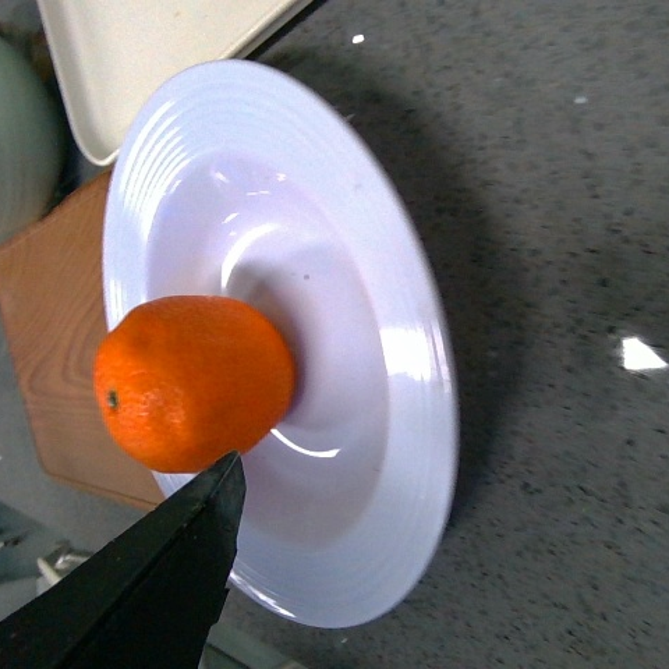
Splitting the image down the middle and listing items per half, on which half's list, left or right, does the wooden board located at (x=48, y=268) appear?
left
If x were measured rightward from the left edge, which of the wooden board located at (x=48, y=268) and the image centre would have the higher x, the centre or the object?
the centre
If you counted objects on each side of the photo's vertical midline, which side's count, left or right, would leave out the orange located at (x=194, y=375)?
right
